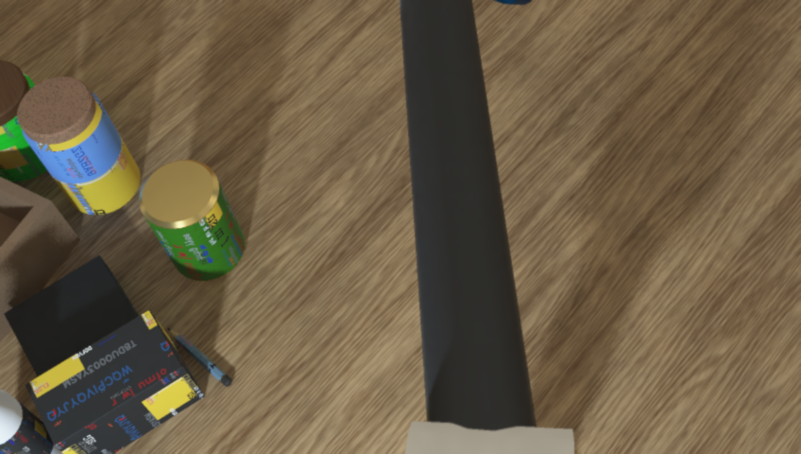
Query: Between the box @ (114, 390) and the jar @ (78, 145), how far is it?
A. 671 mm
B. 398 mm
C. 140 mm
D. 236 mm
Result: D
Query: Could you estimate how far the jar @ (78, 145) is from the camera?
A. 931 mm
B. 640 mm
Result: A
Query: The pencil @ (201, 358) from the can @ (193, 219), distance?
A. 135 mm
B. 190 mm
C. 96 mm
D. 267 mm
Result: A
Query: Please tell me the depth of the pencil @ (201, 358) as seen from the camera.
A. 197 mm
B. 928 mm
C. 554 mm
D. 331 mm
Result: B
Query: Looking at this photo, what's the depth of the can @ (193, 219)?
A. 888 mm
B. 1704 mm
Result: A
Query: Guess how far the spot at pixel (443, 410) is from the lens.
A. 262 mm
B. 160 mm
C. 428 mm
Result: C
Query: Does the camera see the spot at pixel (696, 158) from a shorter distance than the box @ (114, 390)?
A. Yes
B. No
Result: B
